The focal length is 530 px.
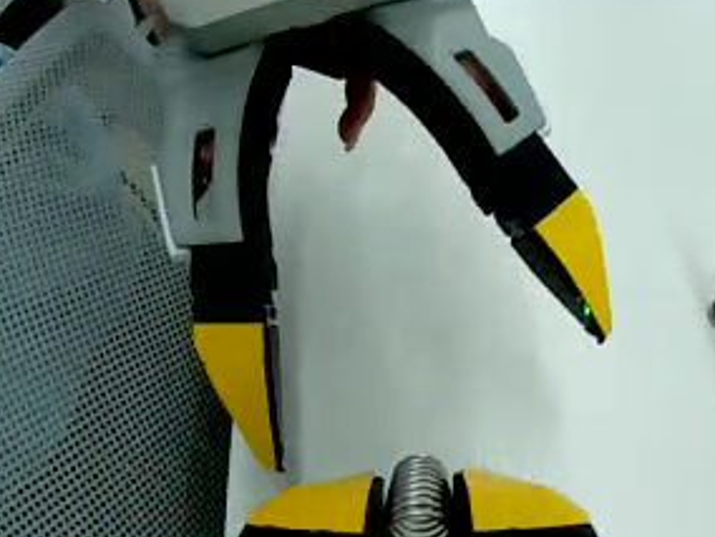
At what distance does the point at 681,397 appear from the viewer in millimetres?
195

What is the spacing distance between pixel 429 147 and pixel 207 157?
185mm

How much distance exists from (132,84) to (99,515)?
0.23 meters

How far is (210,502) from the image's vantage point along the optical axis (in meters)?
0.26

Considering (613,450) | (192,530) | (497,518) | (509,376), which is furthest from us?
(192,530)

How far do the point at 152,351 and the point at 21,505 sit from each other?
11.4 centimetres

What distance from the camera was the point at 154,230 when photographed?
0.30 m

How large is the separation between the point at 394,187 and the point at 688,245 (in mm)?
165

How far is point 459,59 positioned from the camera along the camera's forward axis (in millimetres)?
153

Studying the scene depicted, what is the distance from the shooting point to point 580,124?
0.29 m

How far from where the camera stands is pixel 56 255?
23.6 cm

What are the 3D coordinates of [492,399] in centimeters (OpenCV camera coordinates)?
(5.7, 5.7, 21.8)

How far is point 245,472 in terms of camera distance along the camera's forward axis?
0.22 m

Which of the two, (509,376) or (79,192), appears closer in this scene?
(509,376)

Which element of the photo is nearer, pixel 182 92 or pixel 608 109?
pixel 182 92

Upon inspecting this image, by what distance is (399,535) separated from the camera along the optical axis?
0.10 metres

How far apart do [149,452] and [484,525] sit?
21.3 cm

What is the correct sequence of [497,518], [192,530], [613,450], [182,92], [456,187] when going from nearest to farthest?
[497,518] < [182,92] < [613,450] < [192,530] < [456,187]

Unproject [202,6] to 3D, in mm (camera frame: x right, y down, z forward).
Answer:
(-41, -65, 118)

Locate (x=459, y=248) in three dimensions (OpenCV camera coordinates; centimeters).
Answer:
(5.1, -1.0, 26.5)

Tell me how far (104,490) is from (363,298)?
161mm

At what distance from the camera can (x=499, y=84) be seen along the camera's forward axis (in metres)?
0.15
